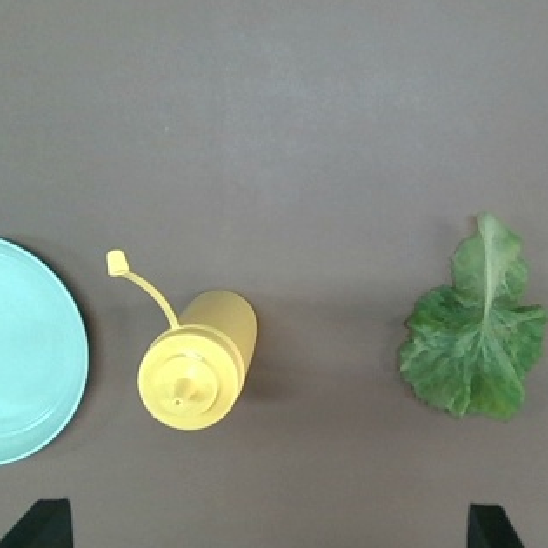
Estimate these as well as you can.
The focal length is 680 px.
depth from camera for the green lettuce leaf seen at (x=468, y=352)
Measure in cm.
55 centimeters
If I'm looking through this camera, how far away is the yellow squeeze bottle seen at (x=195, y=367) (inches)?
16 inches
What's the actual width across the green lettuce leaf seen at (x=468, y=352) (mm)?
105 millimeters
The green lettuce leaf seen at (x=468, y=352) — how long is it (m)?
0.16 meters
